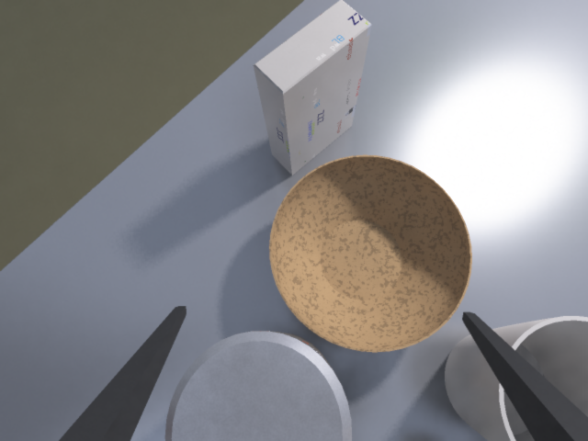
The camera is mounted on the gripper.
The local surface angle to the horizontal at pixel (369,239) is 0°.
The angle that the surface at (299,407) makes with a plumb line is 90°.
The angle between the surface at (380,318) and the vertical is 48°.
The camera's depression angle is 73°.
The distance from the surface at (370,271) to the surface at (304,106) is 4.8 inches.
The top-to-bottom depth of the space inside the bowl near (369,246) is 1.6 inches.
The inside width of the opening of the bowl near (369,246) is 4.7 inches.
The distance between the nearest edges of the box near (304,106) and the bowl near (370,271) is 0.8 inches.
